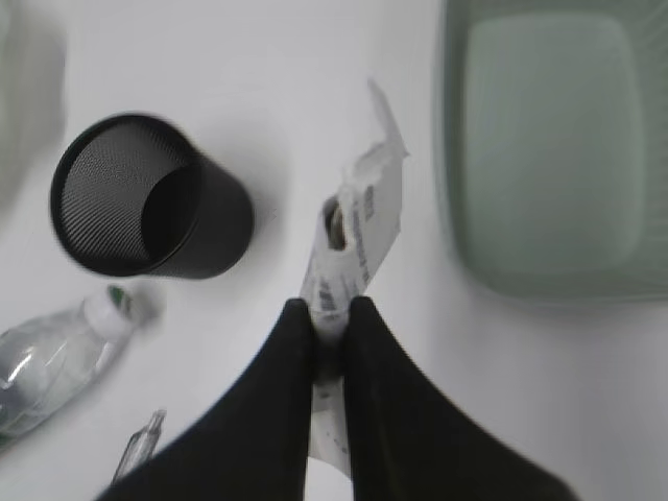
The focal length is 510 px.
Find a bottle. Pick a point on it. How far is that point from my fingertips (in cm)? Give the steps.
Where the fingertips would meet: at (330, 338), depth ≈ 12.1 cm
Bottle: at (54, 354), depth ≈ 33.1 cm
Forward = object depth - fingertip depth = 33.1 - 12.1 = 21.0 cm
Right of the fingertips ≈ -17.9 cm
Down from the fingertips ≈ 5.3 cm
Distance = √(forward² + right² + down²) = √(21.0² + (-17.9)² + 5.3²) = 28.1 cm
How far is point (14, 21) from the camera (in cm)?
38.1
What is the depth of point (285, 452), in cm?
6.5
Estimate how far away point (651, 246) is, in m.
0.319
